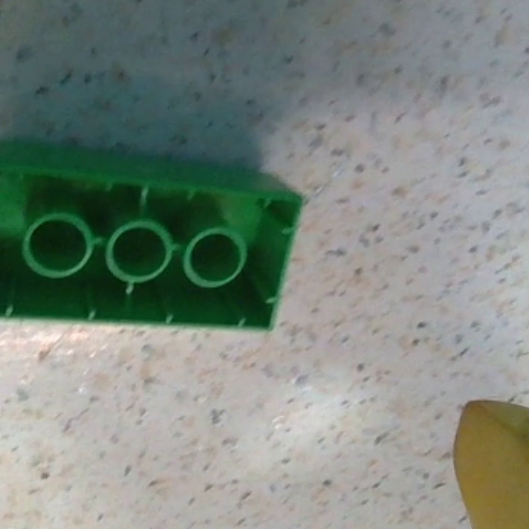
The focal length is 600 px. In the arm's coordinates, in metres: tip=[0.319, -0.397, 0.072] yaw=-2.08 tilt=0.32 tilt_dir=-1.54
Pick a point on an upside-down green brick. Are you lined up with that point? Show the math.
Upside-down green brick: pixel (133, 237)
Spot straight below the gripper: (157, 331)
Offset right in the picture: about -0.004 m
Offset up in the picture: about 0.019 m
Picture right, in the arm's axes = (cos(yaw), sin(yaw)) = (cos(-2.08), sin(-2.08)) = (-0.487, -0.873)
Picture up, in the arm's axes = (-sin(yaw), cos(yaw)) = (0.873, -0.487)
Move = offset right * picture right + offset up * picture up = -0.004 * (-0.487, -0.873) + 0.019 * (0.873, -0.487) = (0.019, -0.006) m
Goal = tip + move = (0.319, -0.397) + (0.019, -0.006) = (0.338, -0.403) m
Distance to move = sqrt(0.019^2 + (-0.006)^2) = 0.01992 m
Lined up (within 0.02 m)? 0.01992 < 0.02, so yes
